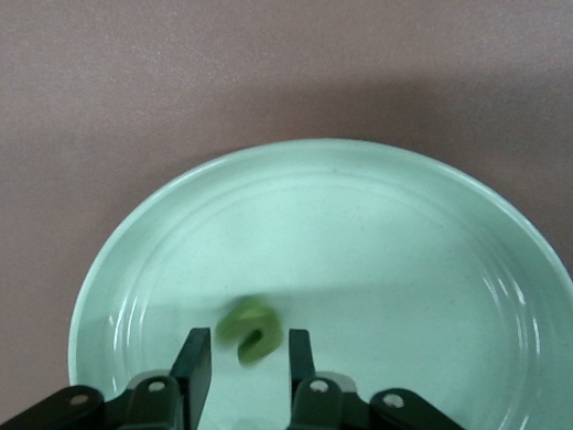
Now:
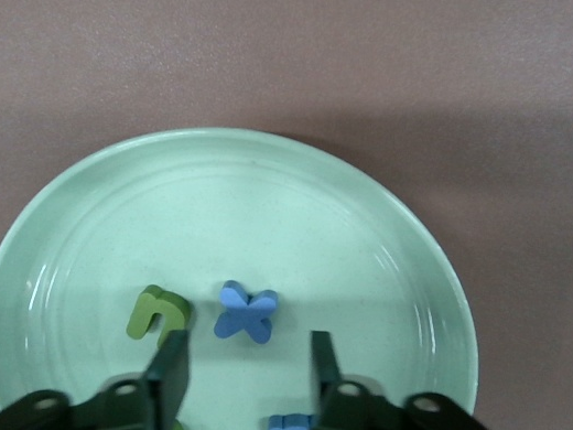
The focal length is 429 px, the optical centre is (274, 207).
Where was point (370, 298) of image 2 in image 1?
[461, 297]
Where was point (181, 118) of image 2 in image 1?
[251, 131]
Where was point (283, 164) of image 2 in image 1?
[367, 170]
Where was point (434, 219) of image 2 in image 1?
[522, 210]
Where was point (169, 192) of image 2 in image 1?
[245, 209]
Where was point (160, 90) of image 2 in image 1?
[227, 105]
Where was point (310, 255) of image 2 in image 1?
[395, 259]
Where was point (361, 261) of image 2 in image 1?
[450, 261]
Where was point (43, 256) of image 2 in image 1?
[122, 286]
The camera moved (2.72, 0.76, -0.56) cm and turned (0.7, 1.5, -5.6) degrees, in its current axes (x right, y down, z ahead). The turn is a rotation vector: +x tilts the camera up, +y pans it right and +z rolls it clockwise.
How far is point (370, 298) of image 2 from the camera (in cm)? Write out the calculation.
Match in image 1: (461, 297)
Lens distortion: small
Without the rotation = (461, 297) rotated by (-0.7, -1.5, 5.6) degrees = (439, 319)
Disparity in x = 439 - 370 = 69 px
Pixels from centre = 439 - 274 = 165 px
Depth = (focal length * move right - pixels from centre * move ahead) / disparity = (429 * 2.72 - 165 * (-0.56)) / 69 = (1166.88 - (-92.4)) / 69 = 1259.28 / 69 = 18.3 cm
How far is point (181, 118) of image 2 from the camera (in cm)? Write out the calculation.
Match in image 1: (251, 131)
Lens distortion: small
Without the rotation = (251, 131) rotated by (-0.7, -1.5, 5.6) degrees = (247, 134)
Disparity in x = 247 - 181 = 66 px
Pixels from centre = 247 - 274 = -27 px
Depth = (focal length * move right - pixels from centre * move ahead) / disparity = (429 * 2.72 - (-27) * (-0.56)) / 66 = (1166.88 - 15.12) / 66 = 1151.76 / 66 = 17.5 cm
